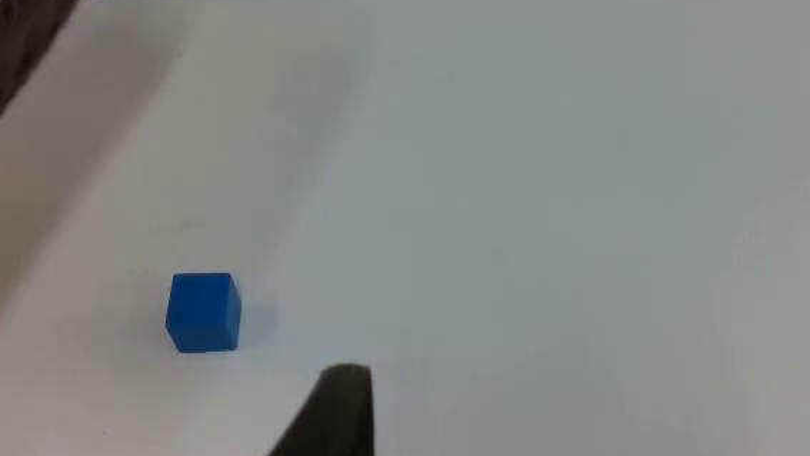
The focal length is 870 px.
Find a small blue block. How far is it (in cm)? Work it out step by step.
Pixel: (203, 309)
Opposite edges: (203, 273), (203, 352)
Span in the image = 352 − 273 = 79 px
Real span ≈ 4.0 cm
Distance from the camera = focal length × real span / span in the image = 870 × 4.0 / 79 = 44.1 cm
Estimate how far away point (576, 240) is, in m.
0.490
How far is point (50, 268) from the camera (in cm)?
47.7
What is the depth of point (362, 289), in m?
0.471
